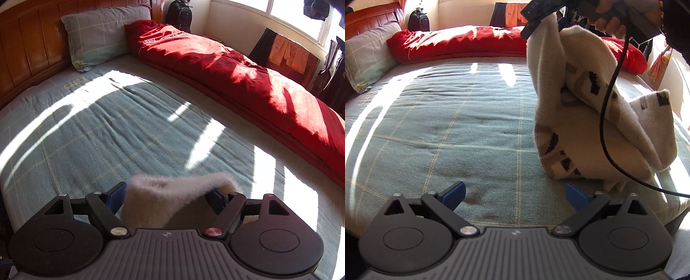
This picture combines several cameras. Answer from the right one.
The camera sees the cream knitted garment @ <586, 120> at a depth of 23.5cm.
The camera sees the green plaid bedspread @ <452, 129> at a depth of 33.5cm.
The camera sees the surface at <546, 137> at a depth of 25.0cm.
